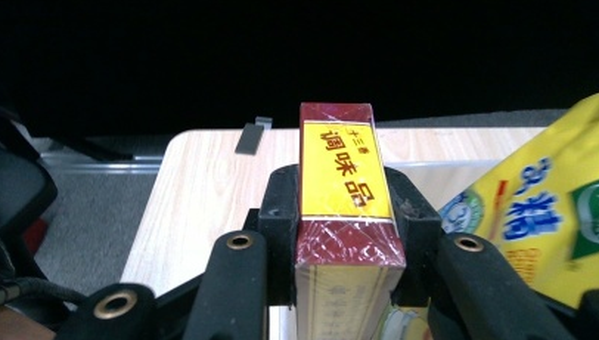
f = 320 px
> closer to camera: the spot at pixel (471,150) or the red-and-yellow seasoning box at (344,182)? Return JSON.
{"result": "red-and-yellow seasoning box at (344,182)"}
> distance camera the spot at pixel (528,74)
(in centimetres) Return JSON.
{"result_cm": 90.9}
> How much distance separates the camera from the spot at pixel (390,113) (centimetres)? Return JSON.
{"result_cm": 97.5}
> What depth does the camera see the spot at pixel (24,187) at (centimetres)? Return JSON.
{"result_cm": 24.7}
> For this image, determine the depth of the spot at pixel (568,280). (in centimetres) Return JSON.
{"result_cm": 10.1}
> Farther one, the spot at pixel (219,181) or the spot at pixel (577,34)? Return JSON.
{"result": "spot at pixel (577,34)"}
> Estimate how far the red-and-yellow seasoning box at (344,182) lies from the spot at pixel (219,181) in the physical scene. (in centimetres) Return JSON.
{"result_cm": 24.4}
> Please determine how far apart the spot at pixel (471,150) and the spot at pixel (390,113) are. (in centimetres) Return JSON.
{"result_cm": 65.9}
